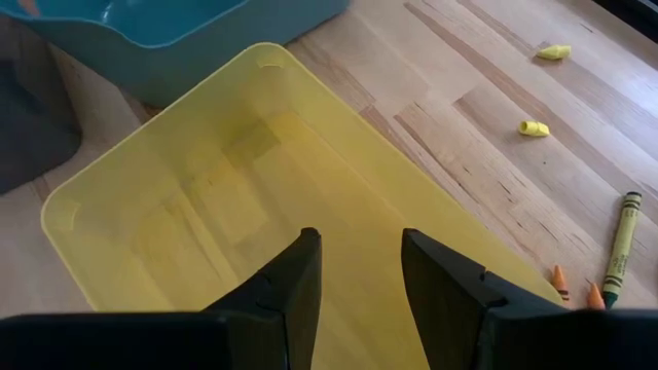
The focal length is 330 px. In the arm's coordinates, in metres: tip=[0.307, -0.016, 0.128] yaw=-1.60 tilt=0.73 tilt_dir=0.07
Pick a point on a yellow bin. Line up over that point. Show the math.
Yellow bin: pixel (134, 221)
Where the gripper would land: (367, 279)
Gap right in the image ≈ -0.181 m
Gap up in the image ≈ 0.044 m
Image right, in the arm's axes = (cos(yaw), sin(yaw)) = (cos(-1.60), sin(-1.60)) = (-0.029, -1.000)
Image up, in the arm's axes = (-sin(yaw), cos(yaw)) = (1.000, -0.029)
Move = gap right × image right + gap up × image up = -0.181 × (-0.029, -1.000) + 0.044 × (1.000, -0.029) = (0.049, 0.180) m
Target = tip + move = (0.307, -0.016) + (0.049, 0.180) = (0.356, 0.164) m
Distance to move = √(0.049² + 0.180²) = 0.187 m
Lined up to begin with (within 0.02 m)? 0.187 ≥ 0.02, so no
